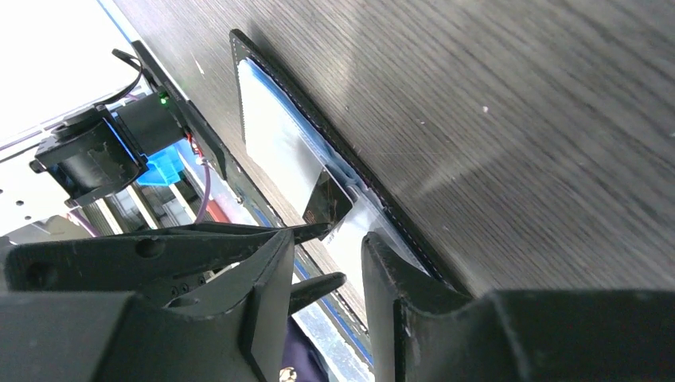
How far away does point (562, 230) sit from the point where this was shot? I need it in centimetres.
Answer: 8 cm
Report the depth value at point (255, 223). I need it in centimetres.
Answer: 45 cm
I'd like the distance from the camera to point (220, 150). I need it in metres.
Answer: 0.37 m
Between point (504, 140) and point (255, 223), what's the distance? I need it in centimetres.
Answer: 40 cm
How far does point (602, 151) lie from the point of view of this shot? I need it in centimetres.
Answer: 6 cm
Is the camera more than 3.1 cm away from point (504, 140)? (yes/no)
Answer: yes
